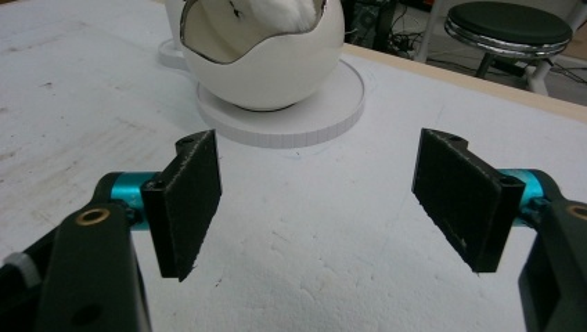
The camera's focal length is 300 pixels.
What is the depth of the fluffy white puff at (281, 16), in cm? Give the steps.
Actual span ~ 4.0 cm
Opposite edges: (255, 16), (316, 16)
Span in the image = 316 - 255 = 61 px
Depth = focal length * actual span / span in the image = 300 * 4.0 / 61 = 19.7 cm
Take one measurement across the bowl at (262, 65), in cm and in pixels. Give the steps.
Actual span ~ 11.9 cm
Opposite edges: (184, 55), (339, 55)
Span in the image = 339 - 184 = 155 px
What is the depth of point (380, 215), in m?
0.21
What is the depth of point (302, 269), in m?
0.18
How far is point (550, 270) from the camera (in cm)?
6.5
